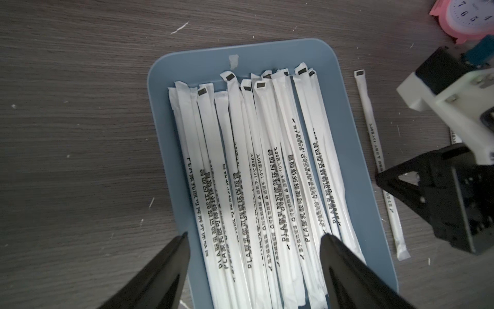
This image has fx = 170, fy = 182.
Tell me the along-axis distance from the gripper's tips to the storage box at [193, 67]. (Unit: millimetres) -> 119
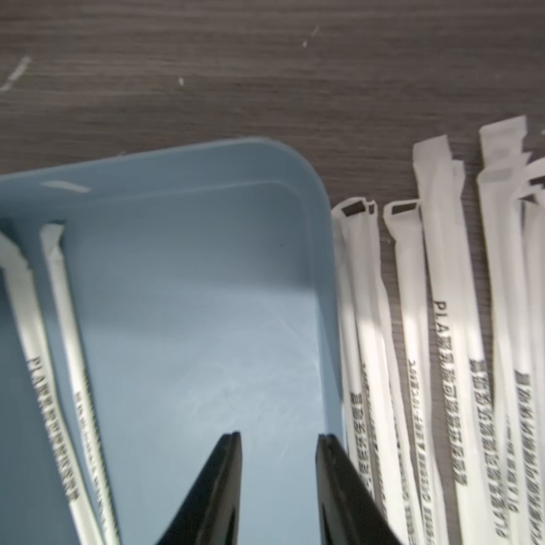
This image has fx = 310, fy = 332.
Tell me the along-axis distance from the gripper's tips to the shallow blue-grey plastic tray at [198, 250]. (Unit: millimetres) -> 70
